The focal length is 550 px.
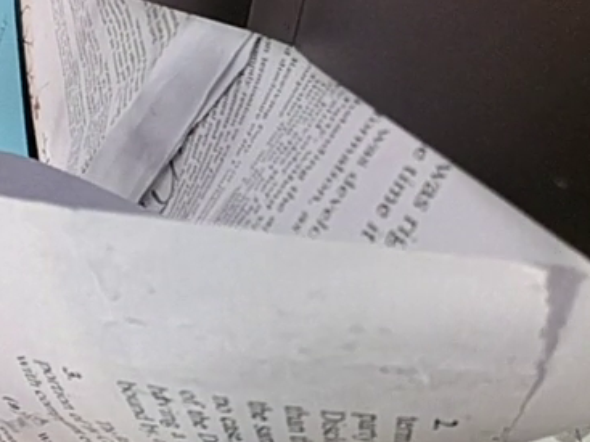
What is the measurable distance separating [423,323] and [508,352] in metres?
0.01

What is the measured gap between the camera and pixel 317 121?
113 mm

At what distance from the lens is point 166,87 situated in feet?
0.53

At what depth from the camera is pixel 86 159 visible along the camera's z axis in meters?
0.23

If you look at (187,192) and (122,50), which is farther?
(122,50)

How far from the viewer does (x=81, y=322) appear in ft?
0.25

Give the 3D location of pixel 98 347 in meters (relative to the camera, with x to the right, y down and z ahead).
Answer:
(-0.030, 0.019, 0.078)

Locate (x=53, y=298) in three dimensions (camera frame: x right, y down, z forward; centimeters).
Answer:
(-3.6, 1.1, 7.6)

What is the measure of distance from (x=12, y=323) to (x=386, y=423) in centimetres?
6.2

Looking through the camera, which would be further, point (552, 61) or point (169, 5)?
point (169, 5)

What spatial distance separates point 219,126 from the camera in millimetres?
143

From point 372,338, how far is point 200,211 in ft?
0.31

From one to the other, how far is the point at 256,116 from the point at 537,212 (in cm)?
7.5

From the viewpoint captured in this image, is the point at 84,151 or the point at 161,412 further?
the point at 84,151

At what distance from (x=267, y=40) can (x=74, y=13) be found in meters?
0.16

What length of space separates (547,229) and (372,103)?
4.0 cm

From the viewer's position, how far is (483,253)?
8.5cm

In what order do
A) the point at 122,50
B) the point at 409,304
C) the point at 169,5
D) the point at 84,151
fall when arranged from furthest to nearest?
the point at 84,151
the point at 122,50
the point at 169,5
the point at 409,304

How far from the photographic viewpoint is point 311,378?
0.242 feet

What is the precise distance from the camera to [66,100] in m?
0.25

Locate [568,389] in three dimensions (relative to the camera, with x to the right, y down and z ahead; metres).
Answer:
(0.039, 0.024, 0.069)

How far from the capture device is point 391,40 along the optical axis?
9.3 cm

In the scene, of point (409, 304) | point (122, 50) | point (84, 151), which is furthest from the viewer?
point (84, 151)
